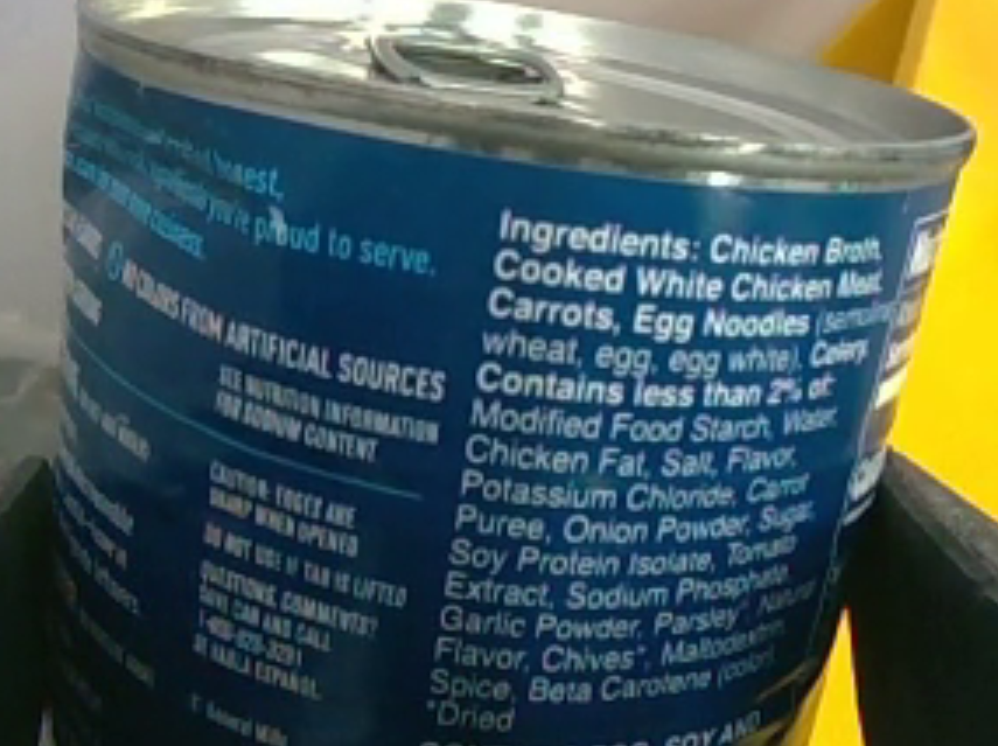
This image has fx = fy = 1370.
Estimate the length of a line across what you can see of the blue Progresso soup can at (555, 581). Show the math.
Real span ≈ 6.6 cm
Endpoints: (64, 557), (833, 596)
Span in the image = sqrt((833 - 64)^2 + (596 - 557)^2) = 770 px
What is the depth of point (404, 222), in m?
0.094
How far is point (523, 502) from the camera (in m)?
0.100
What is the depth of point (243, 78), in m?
0.096
